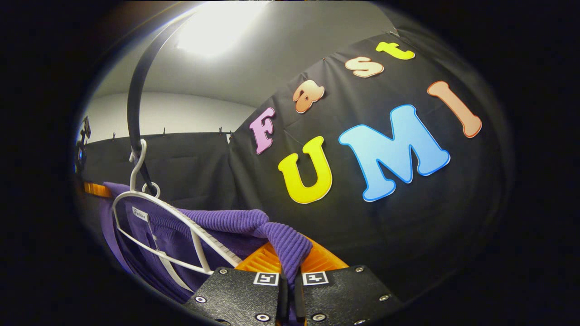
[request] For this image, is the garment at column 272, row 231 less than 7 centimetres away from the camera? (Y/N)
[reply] N
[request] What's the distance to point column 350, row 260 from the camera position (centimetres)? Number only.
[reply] 37.5
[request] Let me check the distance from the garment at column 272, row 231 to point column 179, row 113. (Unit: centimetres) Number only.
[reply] 233.2
